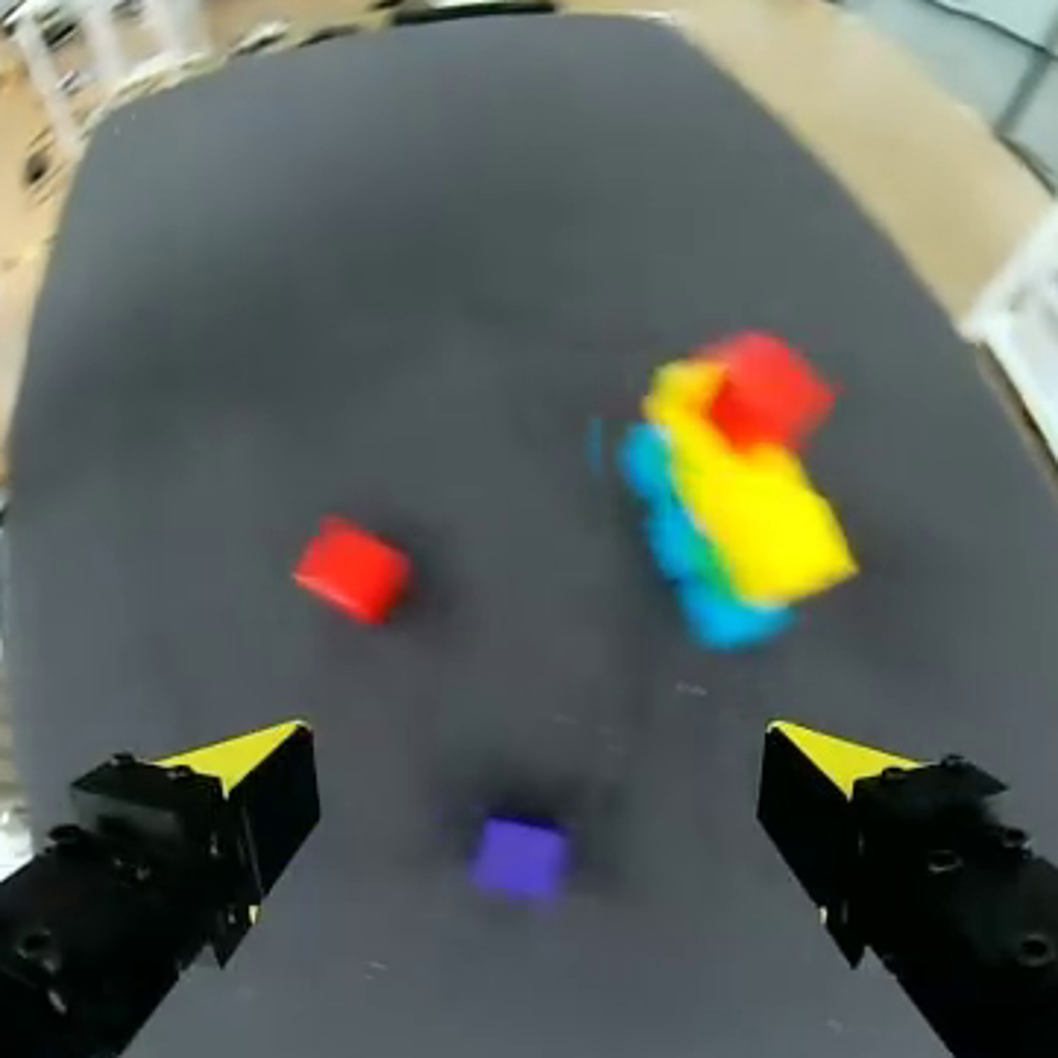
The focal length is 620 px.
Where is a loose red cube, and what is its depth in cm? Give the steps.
Location: (353, 570)
Edges: (334, 605), (377, 535)
Span in the image = sqrt((377 - 334)^2 + (605 - 535)^2) = 82 px
True span: about 3.4 cm
Distance from the camera = focal length * true span / span in the image = 620 * 3.4 / 82 = 25.7 cm
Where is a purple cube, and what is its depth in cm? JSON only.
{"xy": [520, 854], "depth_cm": 20.7}
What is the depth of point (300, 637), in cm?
26.0
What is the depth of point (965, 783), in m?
0.070
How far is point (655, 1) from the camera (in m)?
2.044
